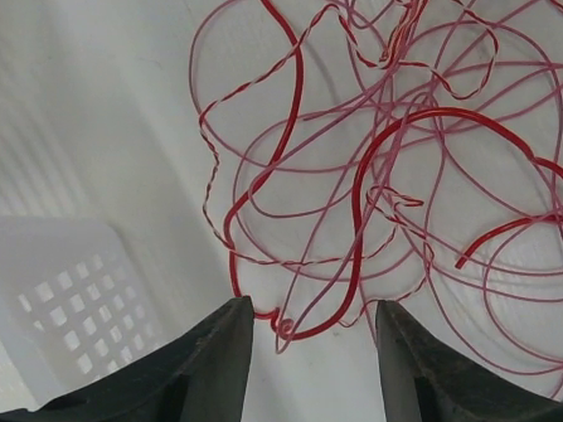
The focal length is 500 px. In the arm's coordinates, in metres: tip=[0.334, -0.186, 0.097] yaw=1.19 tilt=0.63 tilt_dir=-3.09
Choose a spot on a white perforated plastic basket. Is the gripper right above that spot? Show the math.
White perforated plastic basket: pixel (39, 309)
Where the gripper would land: (369, 237)
Offset right in the image ≈ -0.089 m
Offset up in the image ≈ -0.004 m
Image right, in the arm's axes = (cos(yaw), sin(yaw)) = (cos(1.19), sin(1.19)) = (0.372, 0.928)
Image up, in the arm's axes = (-sin(yaw), cos(yaw)) = (-0.928, 0.372)
Move = offset right × image right + offset up × image up = -0.089 × (0.372, 0.928) + (-0.004) × (-0.928, 0.372) = (-0.029, -0.084) m
Goal = tip + move = (0.334, -0.186) + (-0.029, -0.084) = (0.305, -0.270) m
Length of the move = √((-0.029)² + (-0.084)²) = 0.089 m
Lined up (within 0.02 m)? 0.089 ≥ 0.02, so no
